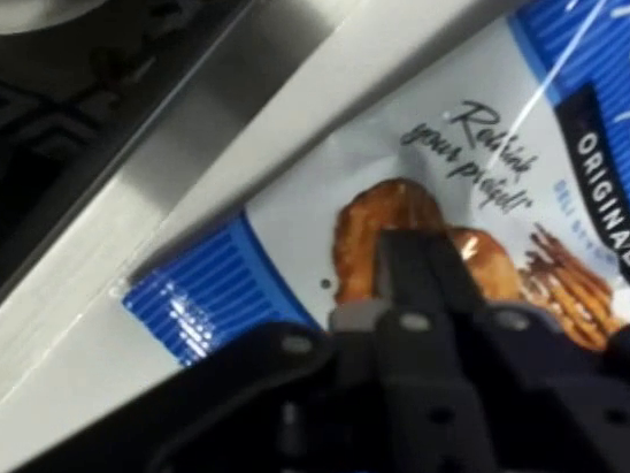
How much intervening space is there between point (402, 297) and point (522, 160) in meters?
0.065

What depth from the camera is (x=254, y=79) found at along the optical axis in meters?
0.191

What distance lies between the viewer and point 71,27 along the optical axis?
0.385 m

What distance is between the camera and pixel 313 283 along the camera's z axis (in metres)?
0.197

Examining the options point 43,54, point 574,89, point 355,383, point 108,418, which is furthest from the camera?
point 43,54

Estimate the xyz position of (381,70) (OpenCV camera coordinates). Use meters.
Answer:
(0.015, -0.039, 0.197)

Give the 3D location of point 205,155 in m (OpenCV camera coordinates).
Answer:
(-0.026, -0.019, 0.196)

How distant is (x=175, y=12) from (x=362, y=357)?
28.4cm

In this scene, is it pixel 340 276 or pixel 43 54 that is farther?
pixel 43 54

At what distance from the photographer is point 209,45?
0.620 ft

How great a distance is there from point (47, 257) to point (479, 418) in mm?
131

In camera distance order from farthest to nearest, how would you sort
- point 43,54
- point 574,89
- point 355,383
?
point 43,54, point 574,89, point 355,383

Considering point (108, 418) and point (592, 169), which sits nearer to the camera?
point (108, 418)

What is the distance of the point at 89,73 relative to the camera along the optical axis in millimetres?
402

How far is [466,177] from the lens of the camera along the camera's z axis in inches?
7.48

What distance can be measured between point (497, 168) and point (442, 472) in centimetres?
11.1

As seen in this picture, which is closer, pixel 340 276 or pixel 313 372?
pixel 313 372

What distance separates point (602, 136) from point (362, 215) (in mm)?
55

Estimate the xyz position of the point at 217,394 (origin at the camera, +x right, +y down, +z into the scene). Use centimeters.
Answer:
(-1.3, 2.0, 10.8)

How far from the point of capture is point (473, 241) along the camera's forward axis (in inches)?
7.49

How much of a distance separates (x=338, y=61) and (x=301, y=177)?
0.093 feet

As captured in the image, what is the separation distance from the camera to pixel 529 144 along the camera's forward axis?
188 mm

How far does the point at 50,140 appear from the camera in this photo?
1.279 feet
